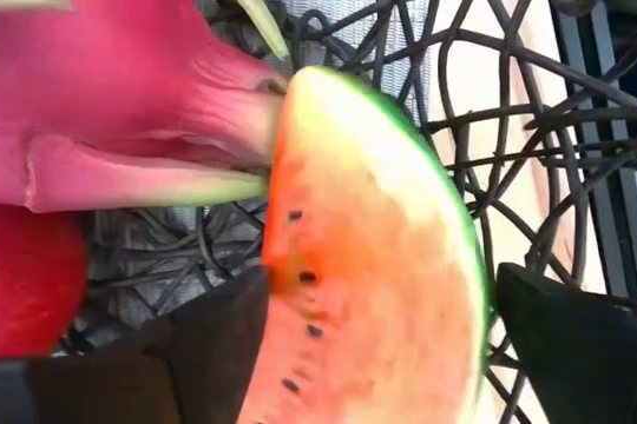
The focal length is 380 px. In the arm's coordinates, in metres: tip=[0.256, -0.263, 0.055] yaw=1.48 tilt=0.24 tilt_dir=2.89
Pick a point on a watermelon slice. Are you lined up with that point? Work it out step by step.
Watermelon slice: at (372, 259)
Where the gripper would land: (381, 282)
Error right in the picture ≈ -0.004 m
Error up in the picture ≈ 0.009 m
Picture right, in the arm's axes = (cos(yaw), sin(yaw)) = (cos(1.48), sin(1.48)) = (0.091, 0.996)
Picture up, in the arm's axes = (-sin(yaw), cos(yaw)) = (-0.996, 0.091)
Move = error right × picture right + error up × picture up = -0.004 × (0.091, 0.996) + 0.009 × (-0.996, 0.091) = (-0.009, -0.003) m
Target = tip + move = (0.256, -0.263) + (-0.009, -0.003) = (0.247, -0.266) m
Distance to move = √((-0.009)² + (-0.003)²) = 0.009 m
Lined up (within 0.02 m)? 0.009 < 0.02, so yes
